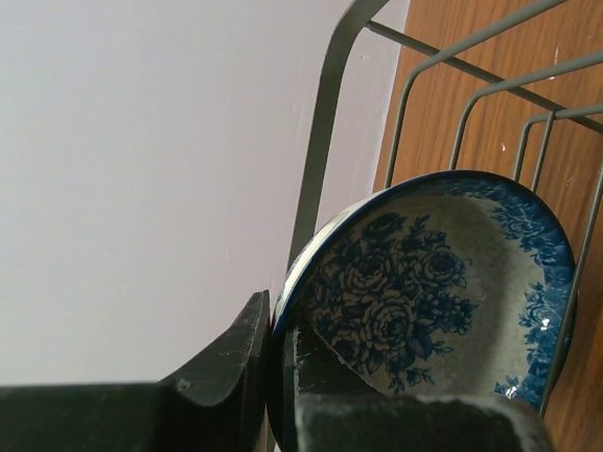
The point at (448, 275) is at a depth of 157 mm.
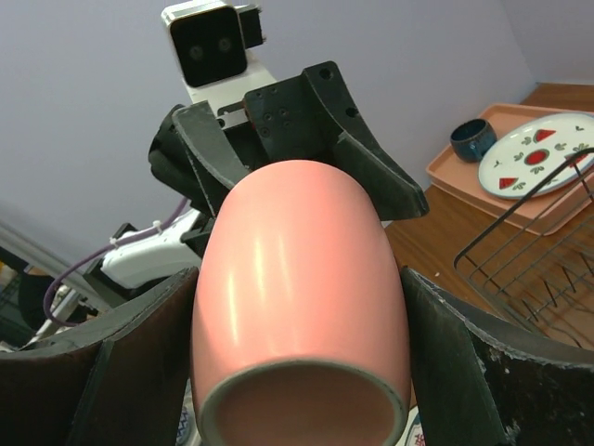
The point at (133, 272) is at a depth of 460 mm.
